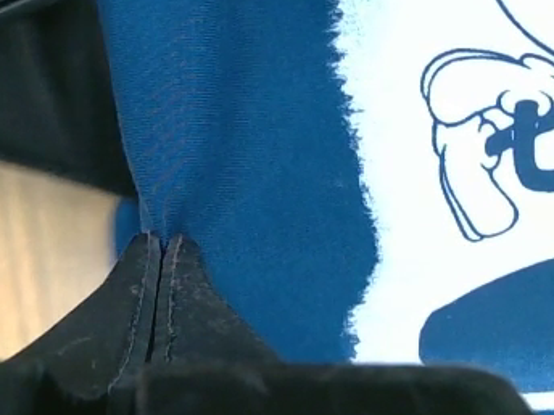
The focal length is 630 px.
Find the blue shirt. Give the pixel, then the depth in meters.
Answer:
[235,73], 0.184 meters

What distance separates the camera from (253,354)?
0.081m

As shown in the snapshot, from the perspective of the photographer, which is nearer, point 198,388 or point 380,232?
point 198,388

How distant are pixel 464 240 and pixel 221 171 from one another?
8.6cm

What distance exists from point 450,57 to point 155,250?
4.77 inches

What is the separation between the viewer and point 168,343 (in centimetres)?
8.3

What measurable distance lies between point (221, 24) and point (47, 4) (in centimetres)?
4.8

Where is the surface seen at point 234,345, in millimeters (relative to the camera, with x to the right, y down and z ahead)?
(-6, 18, 83)

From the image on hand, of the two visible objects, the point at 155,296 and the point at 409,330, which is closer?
the point at 155,296

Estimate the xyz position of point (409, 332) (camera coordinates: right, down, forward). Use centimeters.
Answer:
(4.4, 4.2, 22.0)

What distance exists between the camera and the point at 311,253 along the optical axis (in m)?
0.204

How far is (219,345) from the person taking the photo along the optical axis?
82mm

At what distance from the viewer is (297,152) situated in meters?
0.197

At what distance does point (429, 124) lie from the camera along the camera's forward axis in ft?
0.675

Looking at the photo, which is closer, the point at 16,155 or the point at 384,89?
the point at 16,155

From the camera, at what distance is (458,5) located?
199 millimetres

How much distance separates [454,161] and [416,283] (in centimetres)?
4.2

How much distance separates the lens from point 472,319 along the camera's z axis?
224 mm
